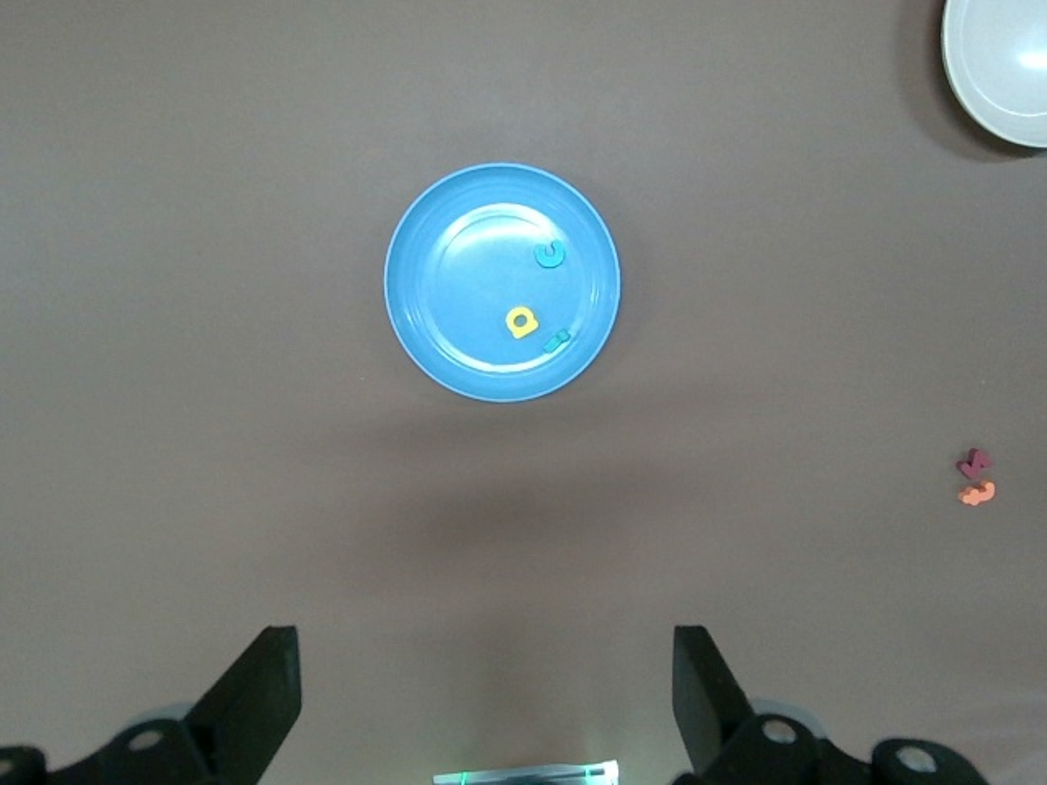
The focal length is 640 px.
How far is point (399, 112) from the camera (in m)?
0.521
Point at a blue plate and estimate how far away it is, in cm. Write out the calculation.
Location: (503, 278)
Endpoints: (502, 164), (502, 401)
Apparent span = 401 - 164 = 237 px
Actual span ≈ 19.8 cm
Depth = focal length * actual span / apparent span = 640 * 19.8 / 237 = 53.5 cm
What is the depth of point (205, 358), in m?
0.563
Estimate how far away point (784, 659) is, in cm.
63.8
